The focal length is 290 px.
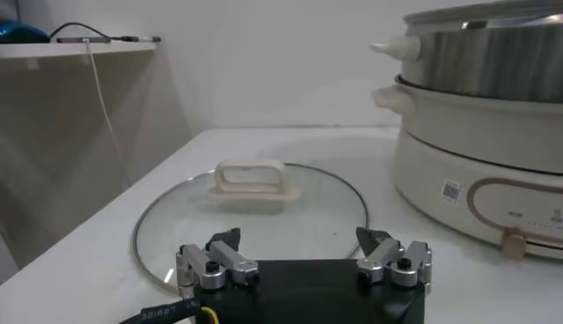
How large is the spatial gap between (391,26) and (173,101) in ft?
1.747

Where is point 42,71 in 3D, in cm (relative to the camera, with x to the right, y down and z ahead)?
(-62.3, -23.9, 73.7)

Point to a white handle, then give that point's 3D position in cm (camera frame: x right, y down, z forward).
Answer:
[250, 177], at (-4.6, 1.7, 38.9)

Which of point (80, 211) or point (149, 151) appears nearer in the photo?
point (149, 151)

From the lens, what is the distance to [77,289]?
266mm

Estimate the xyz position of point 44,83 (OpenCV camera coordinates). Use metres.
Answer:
(-0.630, -0.214, 0.751)

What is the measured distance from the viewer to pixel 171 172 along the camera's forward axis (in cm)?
49.8

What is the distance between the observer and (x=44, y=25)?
27.18 inches

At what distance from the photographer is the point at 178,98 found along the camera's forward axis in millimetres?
719

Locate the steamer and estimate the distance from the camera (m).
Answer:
(479, 132), 0.260 m

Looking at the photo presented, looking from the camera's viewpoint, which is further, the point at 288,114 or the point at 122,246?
the point at 288,114

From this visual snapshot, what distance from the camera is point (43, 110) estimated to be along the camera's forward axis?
2.575ft

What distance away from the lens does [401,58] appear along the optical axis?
0.311 meters

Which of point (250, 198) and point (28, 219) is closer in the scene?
point (250, 198)

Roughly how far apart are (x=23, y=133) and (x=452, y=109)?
106.6 cm

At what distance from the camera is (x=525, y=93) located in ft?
0.731

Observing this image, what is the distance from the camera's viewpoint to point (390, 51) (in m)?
0.309

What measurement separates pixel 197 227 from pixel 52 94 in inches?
28.03

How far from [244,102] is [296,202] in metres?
0.392
